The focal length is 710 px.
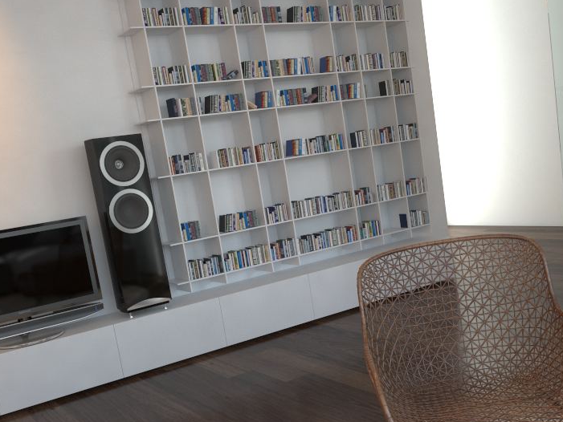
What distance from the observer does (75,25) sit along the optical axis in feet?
13.8

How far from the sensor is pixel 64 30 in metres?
4.17

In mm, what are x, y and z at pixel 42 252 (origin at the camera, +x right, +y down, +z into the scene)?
(-1275, 225, 3884)

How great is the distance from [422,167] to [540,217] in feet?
8.38

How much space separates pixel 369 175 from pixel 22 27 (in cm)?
238

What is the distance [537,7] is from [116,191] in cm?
480

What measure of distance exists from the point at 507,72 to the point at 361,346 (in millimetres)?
4451

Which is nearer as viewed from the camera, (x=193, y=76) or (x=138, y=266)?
(x=138, y=266)

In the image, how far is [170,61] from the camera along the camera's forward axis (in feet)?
14.7

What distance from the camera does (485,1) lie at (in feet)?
24.2

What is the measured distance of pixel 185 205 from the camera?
14.8ft

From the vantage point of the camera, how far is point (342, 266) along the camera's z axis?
15.4 feet

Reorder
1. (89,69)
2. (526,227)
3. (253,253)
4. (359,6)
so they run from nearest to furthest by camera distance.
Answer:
(89,69)
(253,253)
(359,6)
(526,227)

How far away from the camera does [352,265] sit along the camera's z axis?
4735 mm

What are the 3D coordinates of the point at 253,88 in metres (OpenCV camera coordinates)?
(-0.18, -0.80, 4.77)

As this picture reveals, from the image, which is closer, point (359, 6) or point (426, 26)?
point (359, 6)

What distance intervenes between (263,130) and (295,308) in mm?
1203

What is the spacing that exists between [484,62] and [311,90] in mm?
3245

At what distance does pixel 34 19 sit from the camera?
4.08 metres

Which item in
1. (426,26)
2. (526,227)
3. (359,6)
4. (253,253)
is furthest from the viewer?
(426,26)

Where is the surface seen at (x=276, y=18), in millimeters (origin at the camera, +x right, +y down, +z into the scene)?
(-26, -1219, 4627)

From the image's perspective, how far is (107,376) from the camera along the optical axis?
3879 mm

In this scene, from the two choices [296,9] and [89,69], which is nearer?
[89,69]
